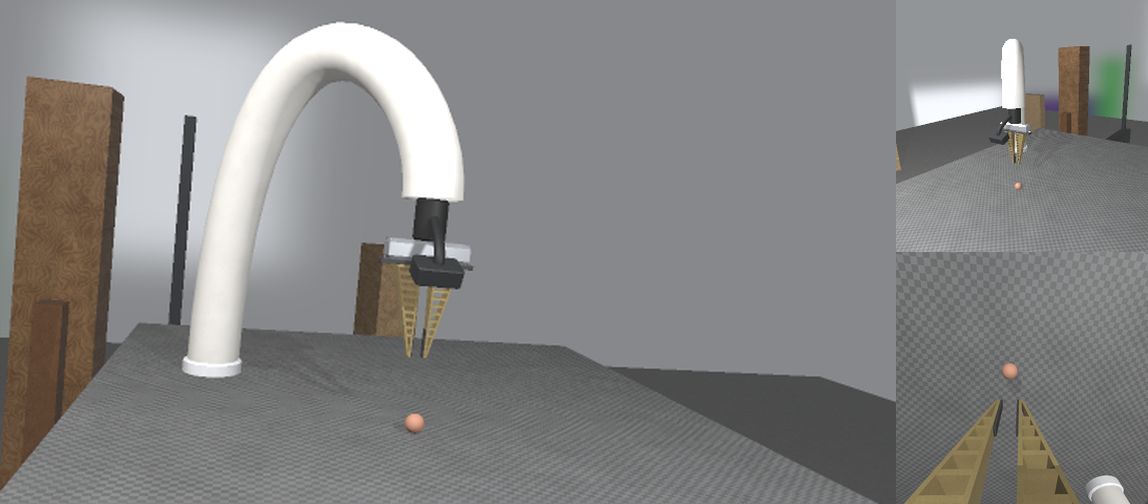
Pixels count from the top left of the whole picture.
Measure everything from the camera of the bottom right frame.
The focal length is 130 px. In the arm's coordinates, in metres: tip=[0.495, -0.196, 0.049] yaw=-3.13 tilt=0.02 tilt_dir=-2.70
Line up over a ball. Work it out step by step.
Ball: at (1009, 371)
Going straight down, the gripper lands at: (1013, 375)
Error right in the picture ≈ -0.005 m
Error up in the picture ≈ 0.007 m
Picture right, in the arm's axes = (cos(yaw), sin(yaw)) = (cos(-3.13), sin(-3.13)) = (-1.000, -0.012)
Picture up, in the arm's axes = (-sin(yaw), cos(yaw)) = (0.012, -1.000)
Move = error right * picture right + error up * picture up = -0.005 * (-1.000, -0.012) + 0.007 * (0.012, -1.000) = (0.005, -0.007) m
New position = tip + move = (0.495, -0.196) + (0.005, -0.007) = (0.500, -0.203) m
Length of the move = sqrt(0.005^2 + (-0.007)^2) = 0.009 m
Lined up already (within 0.02 m)? 0.009 < 0.02, so yes
